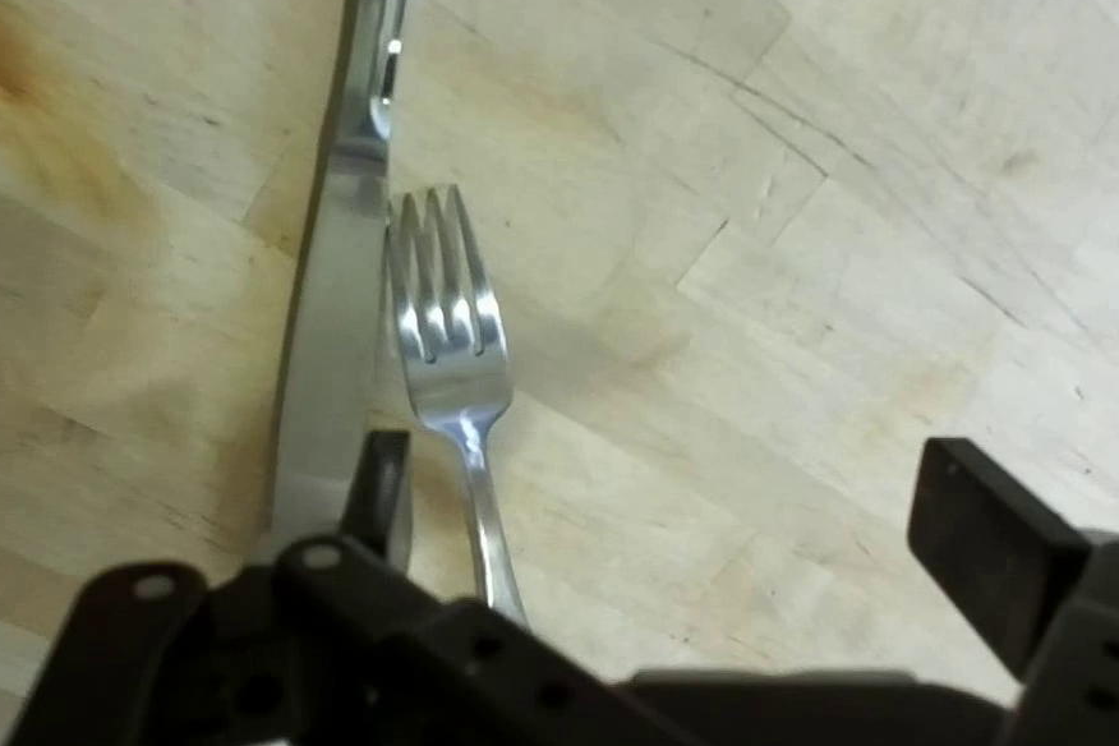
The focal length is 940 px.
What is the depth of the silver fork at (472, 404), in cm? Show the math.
Actual size ≈ 2.7 cm
Edge pixels: (414, 417), (513, 395)
Size in the image = √((513 − 414)² + (417 − 395)²) = 101 px
Depth = focal length × actual size / size in the image = 940 × 2.7 / 101 = 25.1 cm
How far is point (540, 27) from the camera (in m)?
0.22
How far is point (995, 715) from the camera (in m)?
0.09
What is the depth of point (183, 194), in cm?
22.7
